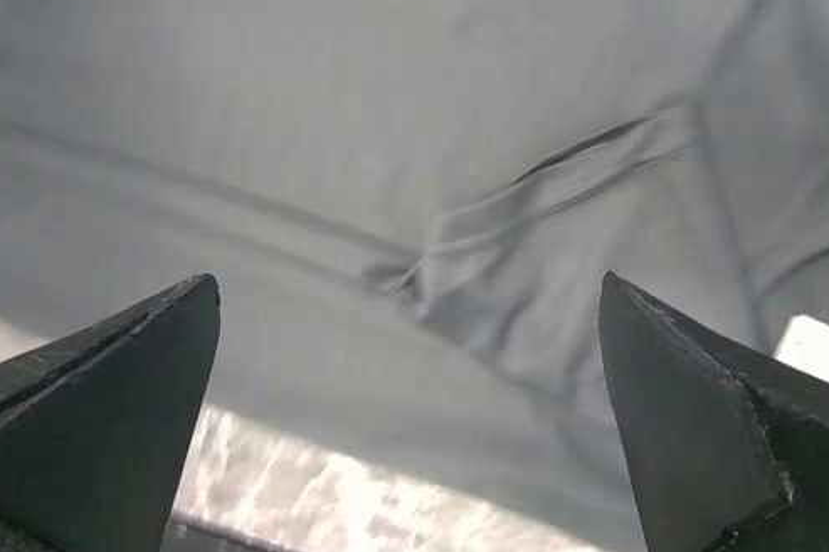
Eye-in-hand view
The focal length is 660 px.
In order to align with the grey cloth seen at x=256, y=47, should the arm translate left or right?
Answer:
Left.
Teleop check — nudging the hand 8 centimeters forward, would it still be short of the grey cloth seen at x=256, y=47?
Answer:
Yep.
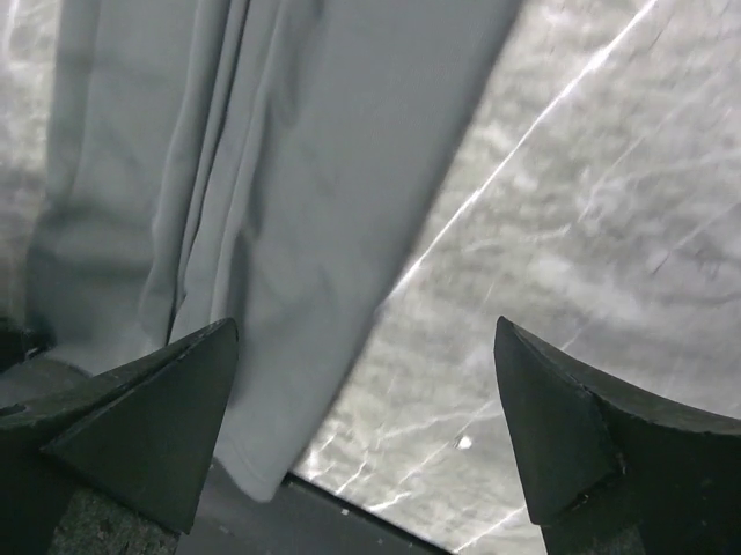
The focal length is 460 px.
In order to align with the grey cloth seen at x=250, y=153, should the arm translate left or right?
Answer:
Left.
Teleop check — nudging the hand 4.9 centimeters forward, would it still be short of the grey cloth?
Answer:
Yep.
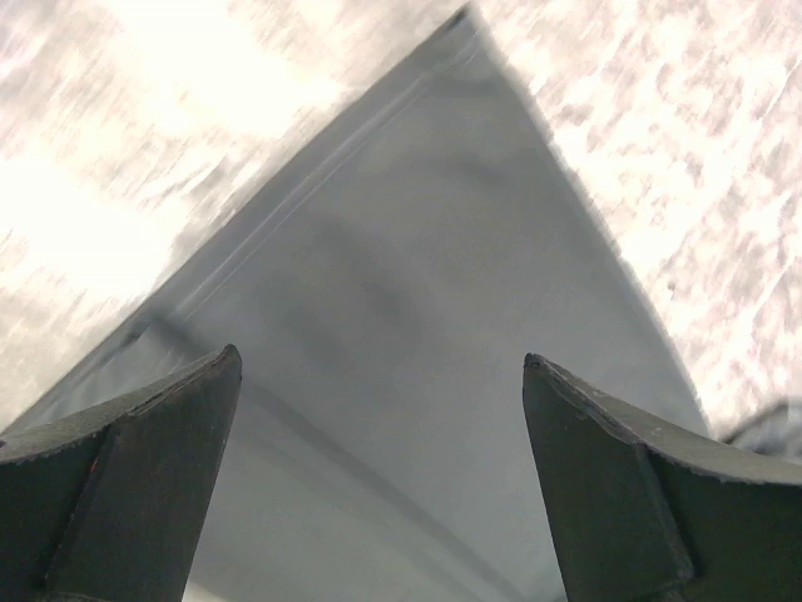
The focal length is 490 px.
In order to align with the grey cloth seen at x=424, y=250, should the arm translate left or right?
Answer:
Right.
Teleop check — nudging the hand 7 centimeters forward, would it still be short of the grey cloth seen at x=424, y=250?
Answer:
Yep.
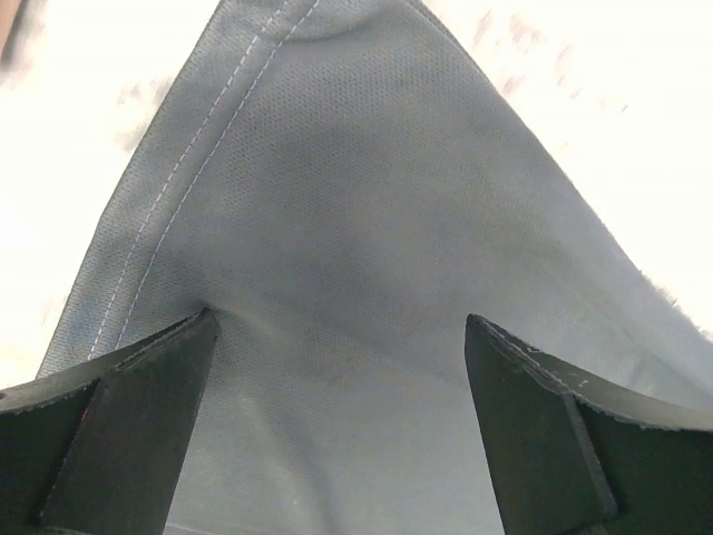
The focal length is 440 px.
Teleop check — nudging the hand 5 centimeters forward, would it still be short of the grey fabric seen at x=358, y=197?
Answer:
Nope.
